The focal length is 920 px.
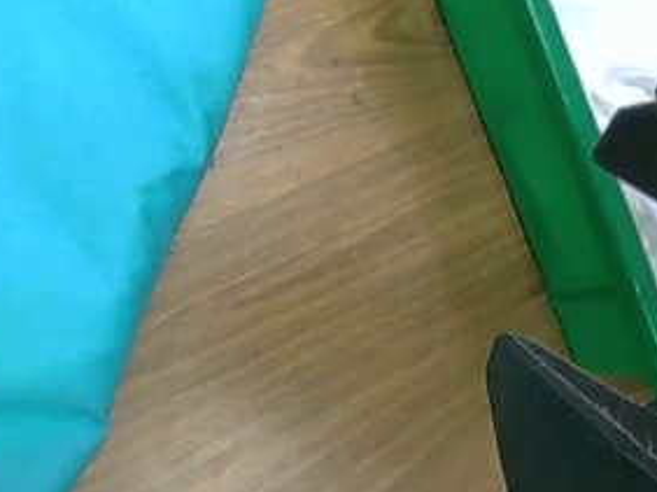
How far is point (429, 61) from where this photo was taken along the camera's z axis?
375 millimetres

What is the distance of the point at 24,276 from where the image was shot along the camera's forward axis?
25.8 cm

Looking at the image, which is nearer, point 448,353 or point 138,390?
point 138,390

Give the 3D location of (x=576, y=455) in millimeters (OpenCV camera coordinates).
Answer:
(30, 25, 112)

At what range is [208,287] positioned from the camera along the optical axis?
315 millimetres

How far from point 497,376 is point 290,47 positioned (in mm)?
222

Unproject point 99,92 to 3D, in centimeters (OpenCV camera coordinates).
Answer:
(-7.1, -4.8, 27.8)

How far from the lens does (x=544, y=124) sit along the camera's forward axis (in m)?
0.345

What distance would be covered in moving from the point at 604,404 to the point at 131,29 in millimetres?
216

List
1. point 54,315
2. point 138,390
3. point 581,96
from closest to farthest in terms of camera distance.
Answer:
1. point 54,315
2. point 138,390
3. point 581,96

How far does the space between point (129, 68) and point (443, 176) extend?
142mm

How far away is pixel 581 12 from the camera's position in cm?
39.5

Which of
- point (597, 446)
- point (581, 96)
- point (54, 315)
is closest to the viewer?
point (597, 446)

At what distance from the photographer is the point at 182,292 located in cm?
31.1

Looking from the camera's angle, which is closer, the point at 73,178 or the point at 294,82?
the point at 73,178

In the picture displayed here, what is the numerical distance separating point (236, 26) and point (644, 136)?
0.155m

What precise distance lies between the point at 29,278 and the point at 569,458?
18.6 centimetres

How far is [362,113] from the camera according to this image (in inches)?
14.02

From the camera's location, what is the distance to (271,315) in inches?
12.80

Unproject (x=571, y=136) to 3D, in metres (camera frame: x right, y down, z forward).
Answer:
(0.086, -0.039, 0.329)

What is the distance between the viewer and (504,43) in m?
0.348

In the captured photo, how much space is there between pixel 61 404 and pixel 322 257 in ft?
0.387
